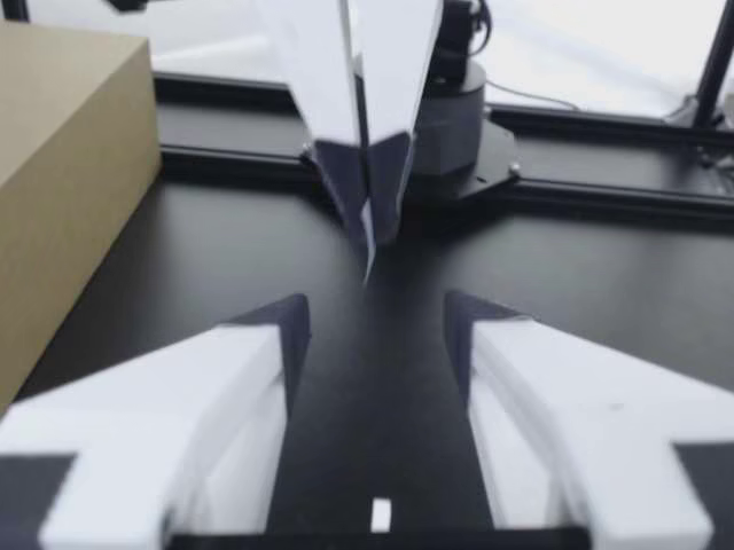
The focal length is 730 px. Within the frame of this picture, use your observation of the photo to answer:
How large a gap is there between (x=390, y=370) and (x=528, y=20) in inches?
24.73

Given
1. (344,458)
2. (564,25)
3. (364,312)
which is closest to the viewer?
(344,458)

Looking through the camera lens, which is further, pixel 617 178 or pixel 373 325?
pixel 617 178

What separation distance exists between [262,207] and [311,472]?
0.277 metres

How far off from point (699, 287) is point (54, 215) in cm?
46.8

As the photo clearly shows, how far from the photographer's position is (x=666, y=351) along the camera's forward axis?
20.00 inches

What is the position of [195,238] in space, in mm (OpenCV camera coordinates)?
(-153, -25, 576)

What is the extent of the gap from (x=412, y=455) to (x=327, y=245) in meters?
0.214

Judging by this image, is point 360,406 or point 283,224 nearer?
point 360,406

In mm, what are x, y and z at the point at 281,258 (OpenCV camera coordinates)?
(-83, -10, 564)

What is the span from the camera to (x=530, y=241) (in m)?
0.606

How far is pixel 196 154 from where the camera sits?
65.3cm

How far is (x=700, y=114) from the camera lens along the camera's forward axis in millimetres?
776

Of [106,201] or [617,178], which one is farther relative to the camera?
[617,178]

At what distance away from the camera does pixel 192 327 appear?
49.3 centimetres

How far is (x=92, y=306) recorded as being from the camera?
0.501 meters

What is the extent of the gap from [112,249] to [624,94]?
0.605 metres

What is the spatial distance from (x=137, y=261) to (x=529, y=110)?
17.42 inches

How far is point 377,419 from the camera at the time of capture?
0.440 metres

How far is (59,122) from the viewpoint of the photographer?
17.79 inches

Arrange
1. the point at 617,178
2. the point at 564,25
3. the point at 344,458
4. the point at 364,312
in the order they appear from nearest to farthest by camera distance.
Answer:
the point at 344,458
the point at 364,312
the point at 617,178
the point at 564,25

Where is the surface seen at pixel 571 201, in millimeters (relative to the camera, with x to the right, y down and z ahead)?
(163, -63, 657)

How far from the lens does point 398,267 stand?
1.852ft
